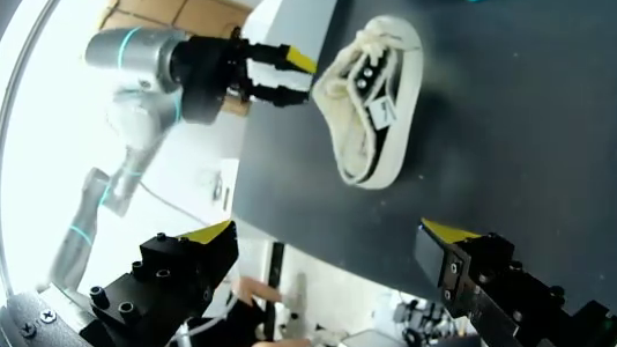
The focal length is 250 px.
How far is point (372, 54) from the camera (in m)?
0.293
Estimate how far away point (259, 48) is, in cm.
27.8
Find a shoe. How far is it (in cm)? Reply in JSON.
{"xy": [365, 95], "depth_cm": 27.9}
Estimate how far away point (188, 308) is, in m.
0.058
